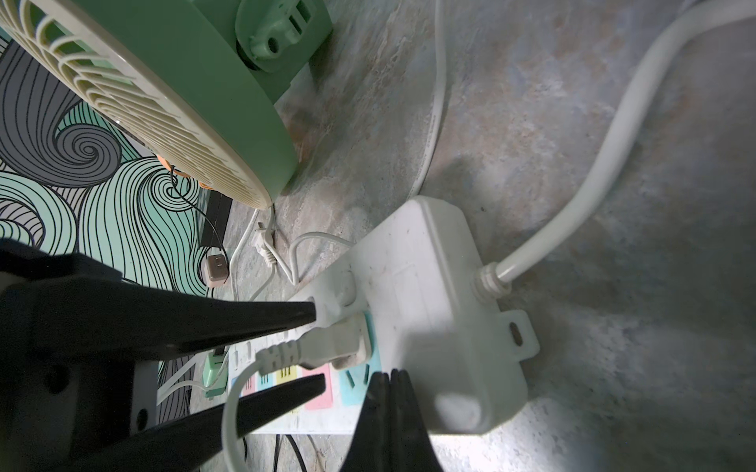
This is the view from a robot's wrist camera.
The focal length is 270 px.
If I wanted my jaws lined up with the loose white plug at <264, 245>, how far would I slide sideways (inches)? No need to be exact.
That's 6 inches to the left.

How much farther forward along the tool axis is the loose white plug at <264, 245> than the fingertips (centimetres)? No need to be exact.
The loose white plug at <264, 245> is 20 centimetres ahead.

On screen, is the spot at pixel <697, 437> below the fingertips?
Yes.

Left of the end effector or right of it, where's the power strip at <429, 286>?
Should be right.

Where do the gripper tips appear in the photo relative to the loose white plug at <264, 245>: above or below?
The gripper tips appear below the loose white plug at <264, 245> in the photo.

